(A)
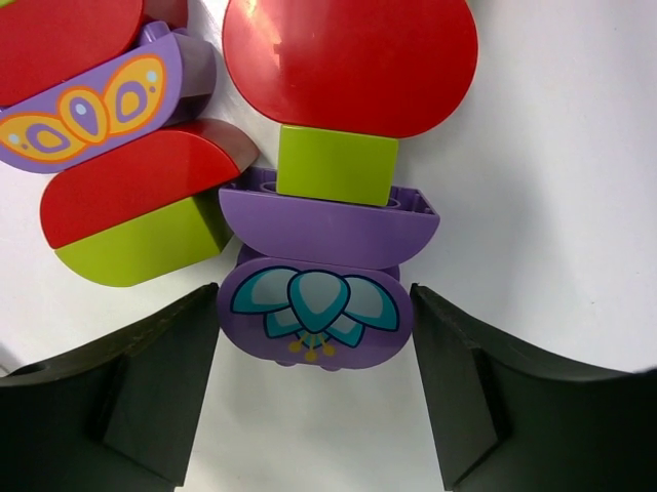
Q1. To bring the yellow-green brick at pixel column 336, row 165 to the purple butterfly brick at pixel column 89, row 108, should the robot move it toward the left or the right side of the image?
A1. left

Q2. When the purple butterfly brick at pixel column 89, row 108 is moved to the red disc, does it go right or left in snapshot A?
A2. right

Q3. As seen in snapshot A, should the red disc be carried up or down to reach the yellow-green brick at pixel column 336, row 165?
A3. down

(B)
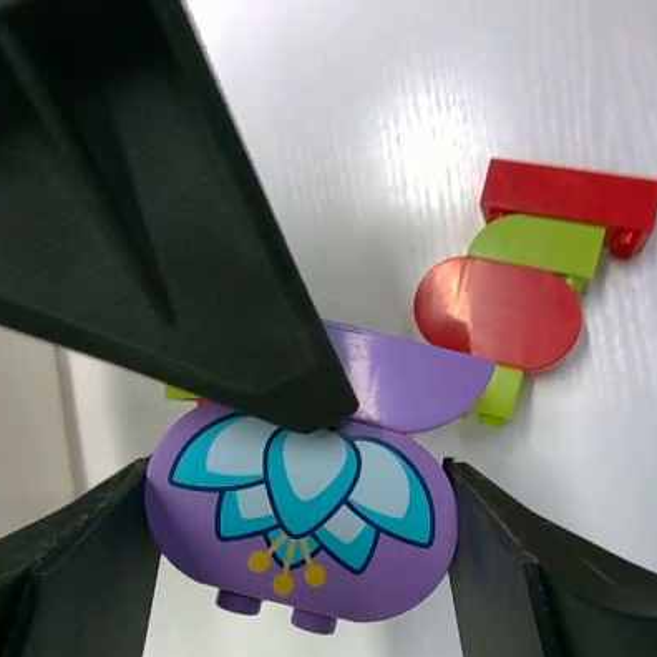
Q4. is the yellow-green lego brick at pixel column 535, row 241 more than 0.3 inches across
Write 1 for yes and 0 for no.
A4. 1

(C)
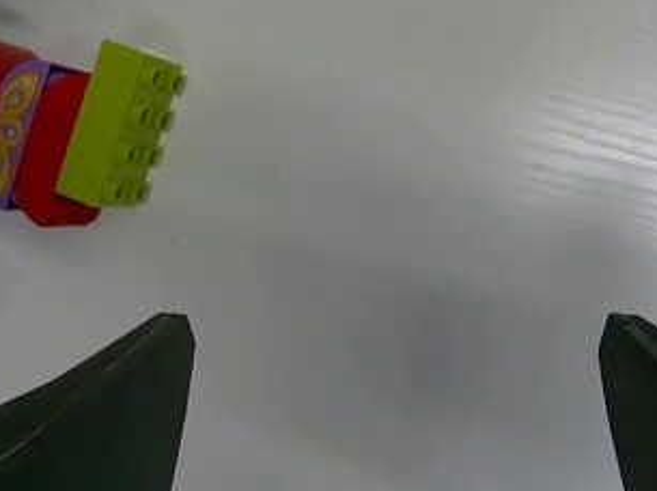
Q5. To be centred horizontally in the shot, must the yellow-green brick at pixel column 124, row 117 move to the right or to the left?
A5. right

